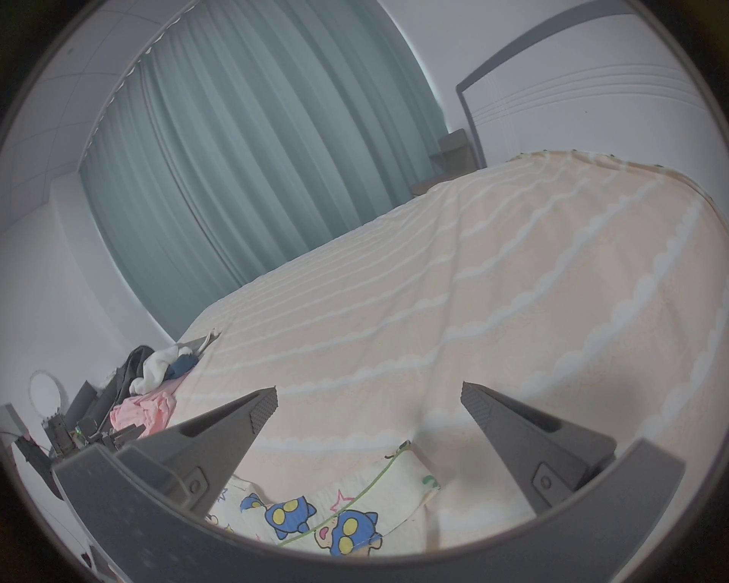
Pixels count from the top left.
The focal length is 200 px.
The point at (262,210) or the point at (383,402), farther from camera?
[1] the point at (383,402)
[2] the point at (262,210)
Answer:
2
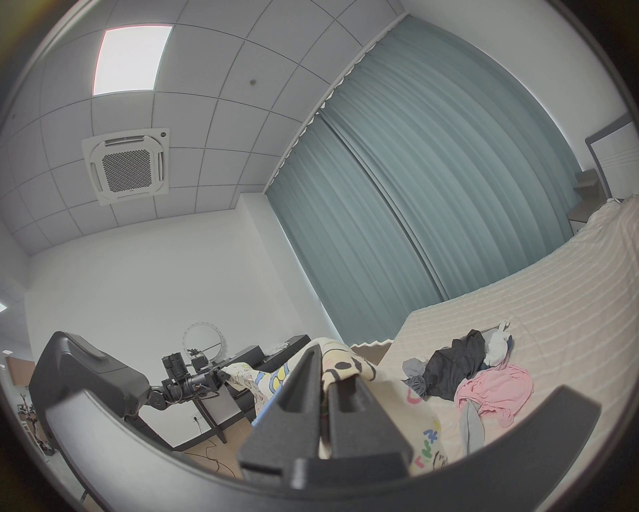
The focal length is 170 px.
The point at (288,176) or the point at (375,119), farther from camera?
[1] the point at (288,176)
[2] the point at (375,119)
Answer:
1
